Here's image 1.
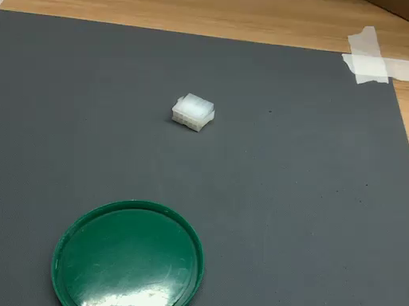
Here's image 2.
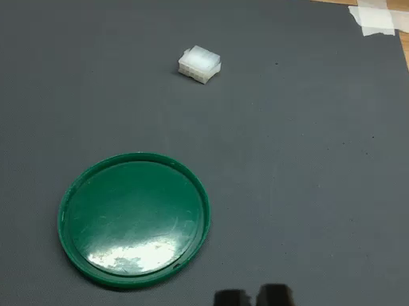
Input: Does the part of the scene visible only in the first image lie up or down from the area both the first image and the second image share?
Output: up
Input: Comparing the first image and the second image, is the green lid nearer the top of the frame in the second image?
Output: yes
